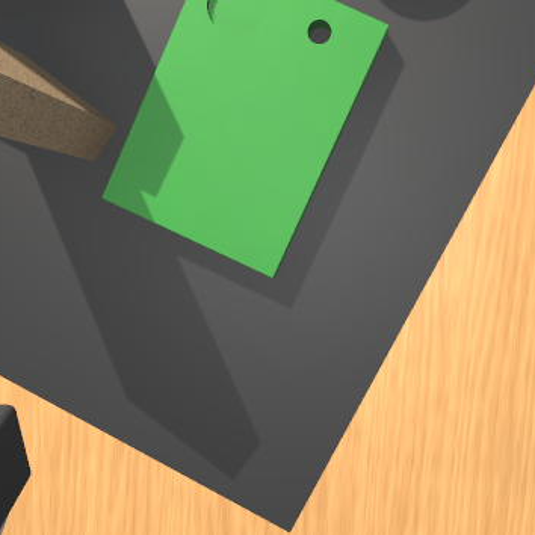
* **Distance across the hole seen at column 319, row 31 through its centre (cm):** 1.6
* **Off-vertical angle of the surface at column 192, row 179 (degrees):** 90
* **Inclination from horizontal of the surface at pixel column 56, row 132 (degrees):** 90
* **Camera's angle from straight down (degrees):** 8
